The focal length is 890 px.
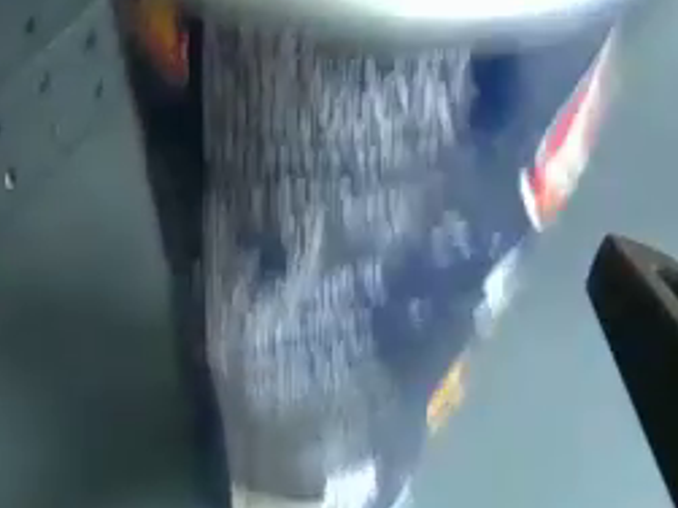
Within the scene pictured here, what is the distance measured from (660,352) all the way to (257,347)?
0.065m

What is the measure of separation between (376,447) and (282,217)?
0.276 feet

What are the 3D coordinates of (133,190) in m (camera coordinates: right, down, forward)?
(-0.076, -0.023, 0.324)

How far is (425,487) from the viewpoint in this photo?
265 mm

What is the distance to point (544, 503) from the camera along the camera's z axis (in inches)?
10.42

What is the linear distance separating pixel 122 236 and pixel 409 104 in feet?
0.709

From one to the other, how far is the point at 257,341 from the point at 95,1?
20.7 centimetres

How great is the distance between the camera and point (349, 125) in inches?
4.48

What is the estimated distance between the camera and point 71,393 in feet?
0.896

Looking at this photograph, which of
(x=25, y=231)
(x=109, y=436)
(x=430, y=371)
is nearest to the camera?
(x=430, y=371)

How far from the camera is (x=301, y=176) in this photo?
12.2cm

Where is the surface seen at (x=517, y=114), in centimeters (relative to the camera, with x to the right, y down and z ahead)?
(2.2, -1.7, 12.0)

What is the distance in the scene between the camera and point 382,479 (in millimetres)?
216

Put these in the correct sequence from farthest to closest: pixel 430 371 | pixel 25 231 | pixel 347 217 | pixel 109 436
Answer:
pixel 25 231 → pixel 109 436 → pixel 430 371 → pixel 347 217

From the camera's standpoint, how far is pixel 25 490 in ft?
0.833

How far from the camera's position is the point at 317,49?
0.340ft

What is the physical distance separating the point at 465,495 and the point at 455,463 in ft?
0.033

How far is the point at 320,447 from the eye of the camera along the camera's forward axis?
188 mm

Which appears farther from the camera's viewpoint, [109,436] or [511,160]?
[109,436]

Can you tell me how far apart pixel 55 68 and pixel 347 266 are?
211 mm

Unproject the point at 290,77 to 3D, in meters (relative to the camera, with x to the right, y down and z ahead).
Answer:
(-0.006, -0.021, 0.108)

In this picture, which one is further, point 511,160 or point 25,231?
point 25,231
